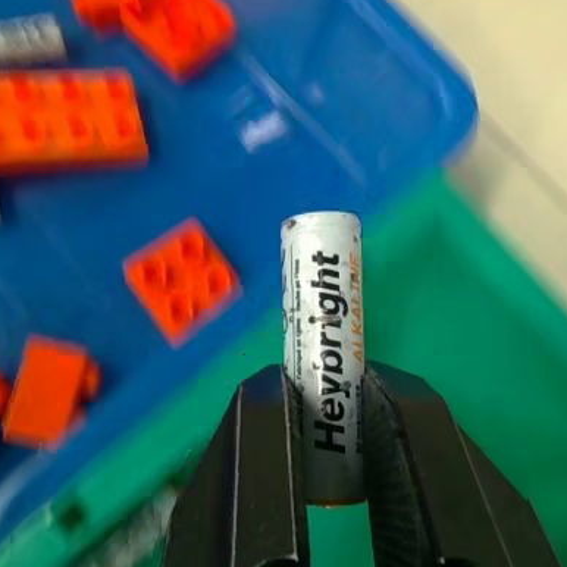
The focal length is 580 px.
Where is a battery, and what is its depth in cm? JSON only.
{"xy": [322, 251], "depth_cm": 9.4}
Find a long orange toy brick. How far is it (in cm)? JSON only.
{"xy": [71, 118], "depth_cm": 20.0}
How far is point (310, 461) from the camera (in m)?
0.090
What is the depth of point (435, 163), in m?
0.179
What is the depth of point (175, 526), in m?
0.064
